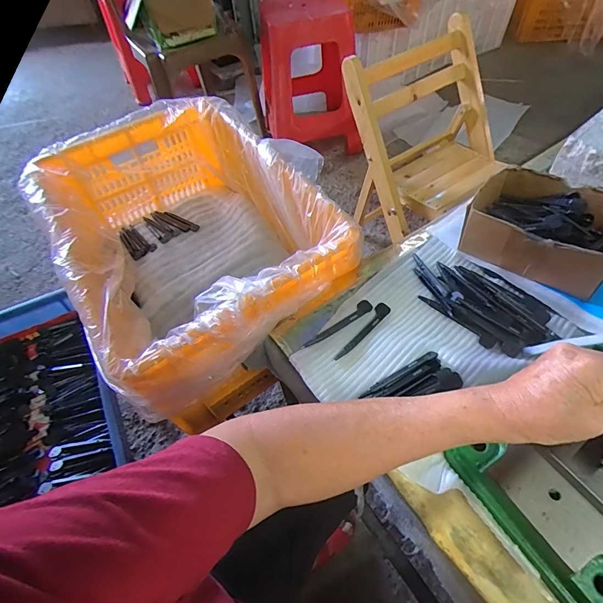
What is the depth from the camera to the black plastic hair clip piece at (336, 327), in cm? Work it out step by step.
Edges: (302, 346), (370, 303)
True span across the line of sight ≈ 9.7 cm
Span in the image = √((370 - 302)² + (346 - 303)²) = 80 px
Focal length ≈ 370 px
Depth = focal length · true span / span in the image = 370 · 9.7 / 80 = 44.9 cm
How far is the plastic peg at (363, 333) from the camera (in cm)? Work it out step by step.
Edges: (387, 305), (334, 359)
True span across the line of sight ≈ 8.9 cm
Span in the image = √((387 - 334)² + (359 - 305)²) = 76 px
Depth = focal length · true span / span in the image = 370 · 8.9 / 76 = 43.3 cm
